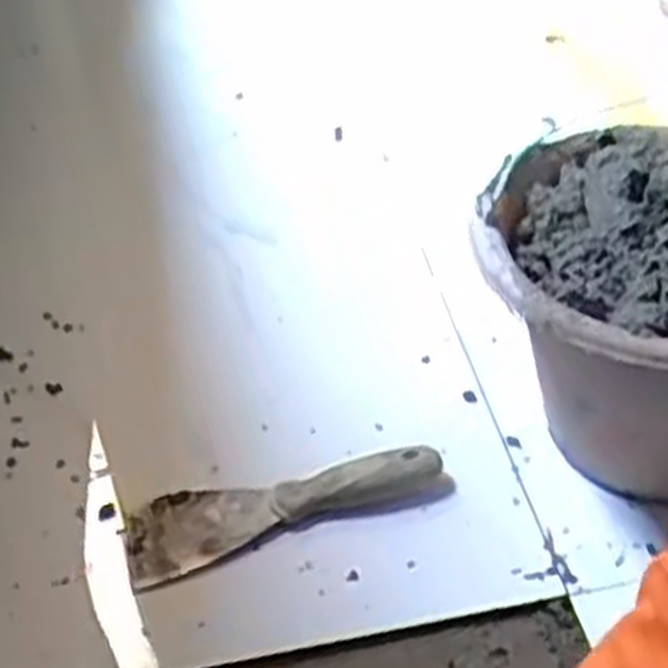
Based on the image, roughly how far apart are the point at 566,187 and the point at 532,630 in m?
0.282

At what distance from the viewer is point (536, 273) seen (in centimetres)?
66.2

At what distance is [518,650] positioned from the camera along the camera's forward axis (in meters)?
0.625

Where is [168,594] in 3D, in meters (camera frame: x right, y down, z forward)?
(-0.098, 0.155, 0.667)

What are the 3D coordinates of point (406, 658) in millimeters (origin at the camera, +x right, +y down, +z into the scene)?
(41, 184, 624)

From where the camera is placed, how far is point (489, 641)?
2.068 feet

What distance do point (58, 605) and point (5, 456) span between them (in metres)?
0.157

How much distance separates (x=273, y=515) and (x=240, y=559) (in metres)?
0.039

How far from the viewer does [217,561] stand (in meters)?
0.683

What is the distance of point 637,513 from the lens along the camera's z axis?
0.695 metres

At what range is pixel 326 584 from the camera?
66.6 centimetres

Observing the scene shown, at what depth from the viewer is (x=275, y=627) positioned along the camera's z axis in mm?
641

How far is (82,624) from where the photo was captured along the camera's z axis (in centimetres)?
66.4

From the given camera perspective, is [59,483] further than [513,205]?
Yes

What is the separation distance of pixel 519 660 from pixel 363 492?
0.487ft

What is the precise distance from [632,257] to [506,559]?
0.653 feet

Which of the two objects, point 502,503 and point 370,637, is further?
point 502,503

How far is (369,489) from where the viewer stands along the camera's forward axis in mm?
708

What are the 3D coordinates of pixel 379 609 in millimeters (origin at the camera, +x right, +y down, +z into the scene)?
(27, 162, 649)

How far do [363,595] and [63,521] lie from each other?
0.198 metres
